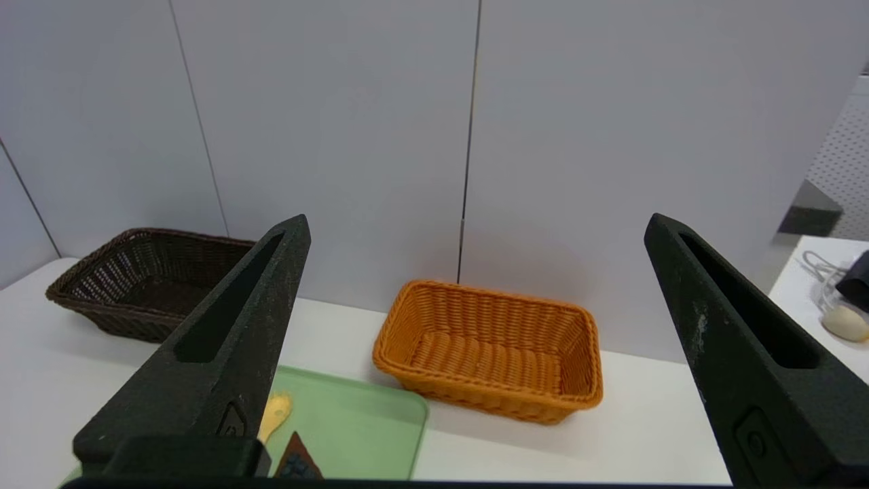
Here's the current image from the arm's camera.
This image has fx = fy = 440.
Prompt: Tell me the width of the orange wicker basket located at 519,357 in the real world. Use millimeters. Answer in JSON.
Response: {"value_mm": 180}

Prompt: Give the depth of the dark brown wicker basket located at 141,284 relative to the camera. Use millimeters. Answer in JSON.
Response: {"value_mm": 765}

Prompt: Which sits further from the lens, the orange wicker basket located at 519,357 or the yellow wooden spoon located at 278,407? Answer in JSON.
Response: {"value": "orange wicker basket"}

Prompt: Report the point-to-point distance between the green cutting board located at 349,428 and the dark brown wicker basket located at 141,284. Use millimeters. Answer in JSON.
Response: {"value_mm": 482}

